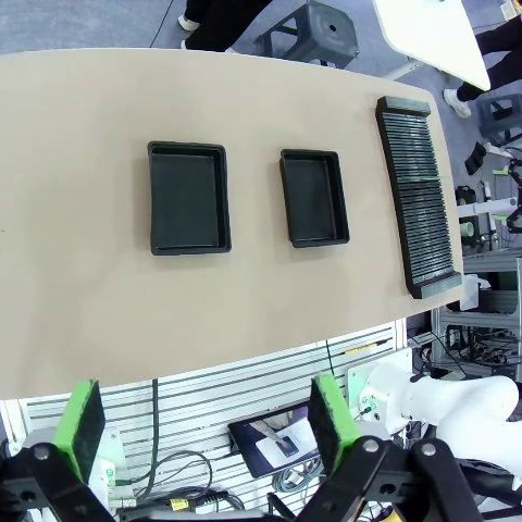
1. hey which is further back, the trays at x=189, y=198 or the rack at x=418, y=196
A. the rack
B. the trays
A
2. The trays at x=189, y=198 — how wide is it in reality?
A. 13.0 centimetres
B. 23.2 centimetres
A
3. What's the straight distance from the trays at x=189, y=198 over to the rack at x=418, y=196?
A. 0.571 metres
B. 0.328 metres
A
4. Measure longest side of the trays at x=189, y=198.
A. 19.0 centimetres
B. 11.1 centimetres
A
